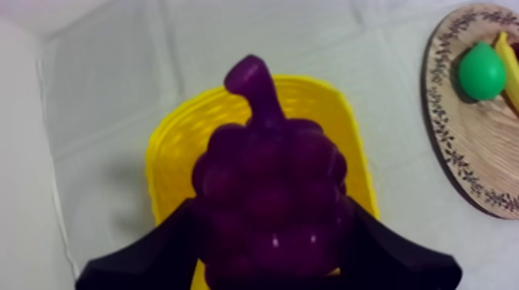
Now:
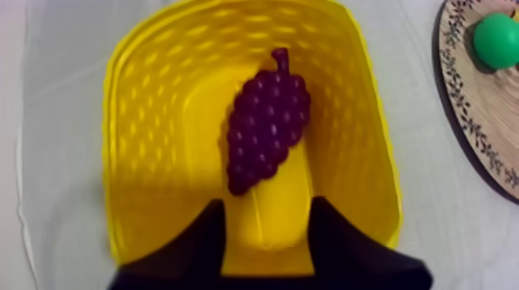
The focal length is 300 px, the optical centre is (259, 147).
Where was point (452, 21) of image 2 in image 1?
[439, 57]
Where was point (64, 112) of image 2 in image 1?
[95, 168]
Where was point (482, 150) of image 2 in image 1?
[464, 178]
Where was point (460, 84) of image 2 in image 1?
[445, 120]
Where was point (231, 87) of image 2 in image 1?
hidden
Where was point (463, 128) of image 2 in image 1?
[447, 160]
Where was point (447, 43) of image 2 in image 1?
[434, 81]
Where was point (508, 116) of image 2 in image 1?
[490, 140]
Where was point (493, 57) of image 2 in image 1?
[476, 90]
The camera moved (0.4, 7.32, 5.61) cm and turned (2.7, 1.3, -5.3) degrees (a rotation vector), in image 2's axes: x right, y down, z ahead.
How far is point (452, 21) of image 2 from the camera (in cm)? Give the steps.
Same point in image 1: (439, 57)
Lens distortion: too large to triangulate
Estimated depth ≈ 28.8 cm
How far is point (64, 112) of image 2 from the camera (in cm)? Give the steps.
Same point in image 1: (95, 168)
Lens distortion: too large to triangulate
Estimated depth ≈ 33.3 cm
